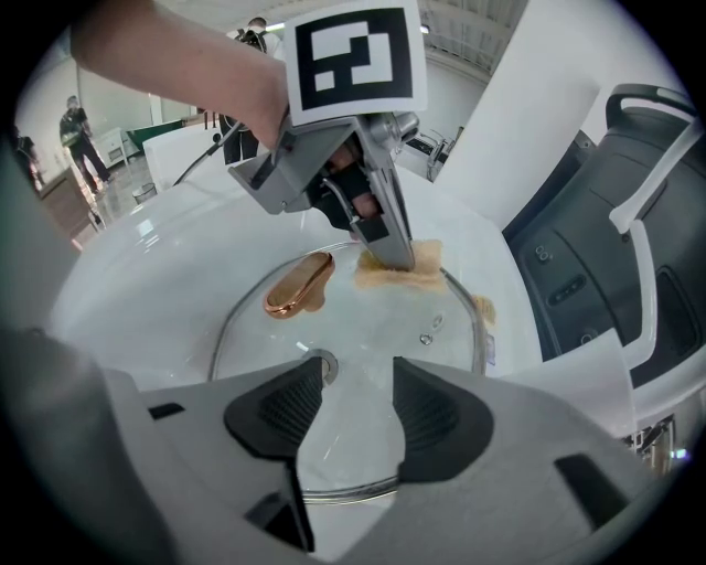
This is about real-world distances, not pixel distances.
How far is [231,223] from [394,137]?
0.31 m

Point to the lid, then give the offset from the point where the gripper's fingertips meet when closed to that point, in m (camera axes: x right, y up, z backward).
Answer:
[364, 332], offset (0.019, -0.030, -0.128)

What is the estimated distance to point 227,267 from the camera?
0.23 metres

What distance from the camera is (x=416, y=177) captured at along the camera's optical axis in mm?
388

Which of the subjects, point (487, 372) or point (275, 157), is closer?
point (275, 157)

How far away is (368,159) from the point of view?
7.6cm

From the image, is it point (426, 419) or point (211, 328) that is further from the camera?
point (211, 328)

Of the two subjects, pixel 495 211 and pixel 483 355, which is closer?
pixel 483 355

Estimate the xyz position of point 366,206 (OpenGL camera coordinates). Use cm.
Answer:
(0.7, 4.6, -10.5)

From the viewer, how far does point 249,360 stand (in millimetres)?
188

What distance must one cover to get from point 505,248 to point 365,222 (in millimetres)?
345

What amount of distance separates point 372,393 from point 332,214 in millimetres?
225

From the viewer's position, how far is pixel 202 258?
0.22m

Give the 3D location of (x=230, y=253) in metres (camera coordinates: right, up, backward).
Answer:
(-0.215, 0.038, -0.241)

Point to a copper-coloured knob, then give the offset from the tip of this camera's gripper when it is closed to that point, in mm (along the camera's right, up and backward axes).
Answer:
(297, 284), offset (-41, 46, -22)

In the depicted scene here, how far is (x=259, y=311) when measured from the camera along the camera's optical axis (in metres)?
0.23

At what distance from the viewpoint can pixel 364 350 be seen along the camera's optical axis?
0.734 ft

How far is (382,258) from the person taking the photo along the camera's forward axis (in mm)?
138

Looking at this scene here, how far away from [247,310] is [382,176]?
25.6 cm

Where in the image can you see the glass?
[370,386]
